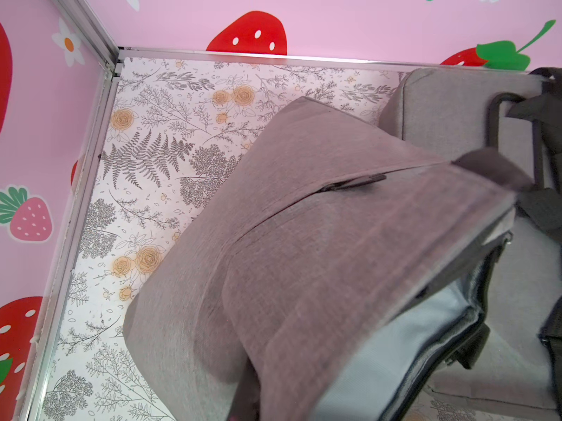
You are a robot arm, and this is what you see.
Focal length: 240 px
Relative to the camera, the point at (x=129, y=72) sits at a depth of 42.6 cm.
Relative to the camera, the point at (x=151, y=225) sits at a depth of 36.0 cm.
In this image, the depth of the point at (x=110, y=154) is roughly 38.7 cm.
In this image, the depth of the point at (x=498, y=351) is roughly 27.7 cm.
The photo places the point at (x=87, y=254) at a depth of 35.0 cm.
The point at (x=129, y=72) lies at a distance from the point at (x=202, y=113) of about 16.6 cm.
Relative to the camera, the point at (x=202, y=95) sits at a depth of 41.5 cm.
